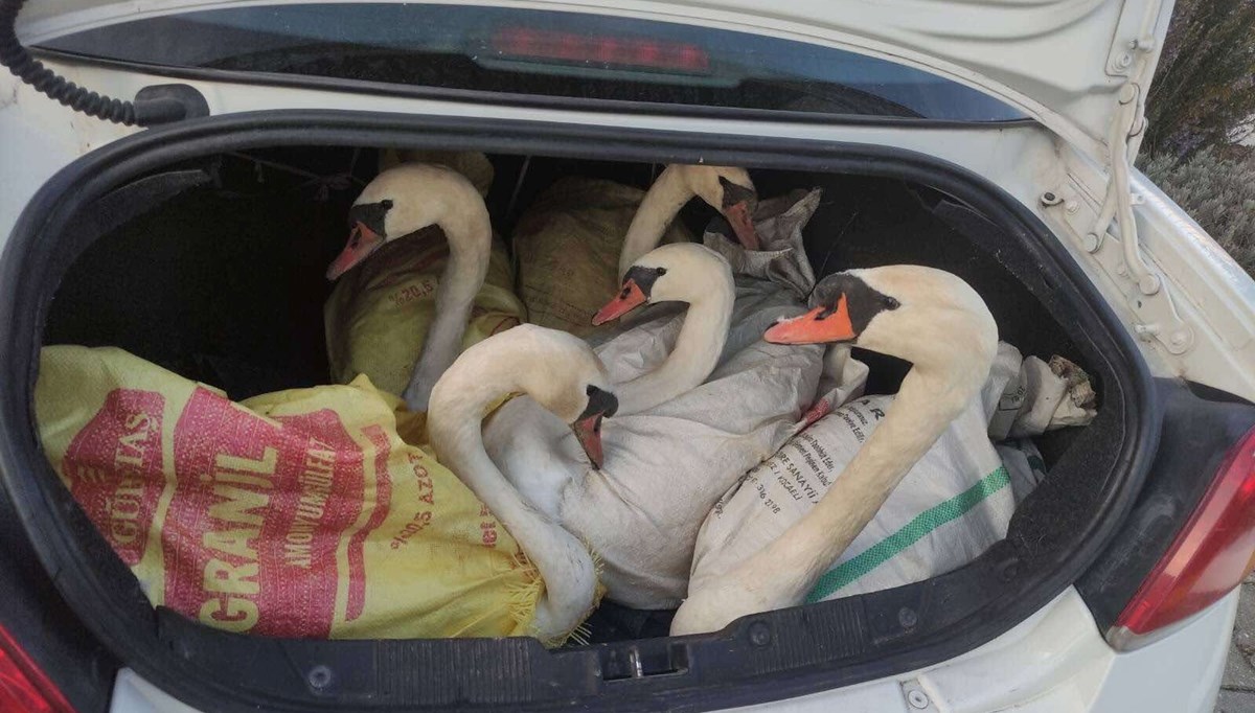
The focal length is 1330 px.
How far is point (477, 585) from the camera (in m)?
1.342
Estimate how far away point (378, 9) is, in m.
1.225
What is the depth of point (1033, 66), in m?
1.325
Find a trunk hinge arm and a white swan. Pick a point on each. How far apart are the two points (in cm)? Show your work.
Trunk hinge arm: at (1124, 232), depth ≈ 130.6 cm
White swan: at (897, 441), depth ≈ 129.8 cm
Gap in the image plane ≈ 30.3 cm
Depth gap = 130.6 - 129.8 = 0.8 cm
Straight-line distance = √(gap in the image plane² + depth gap²) = √(30.3² + 0.8²) = 30.3 cm
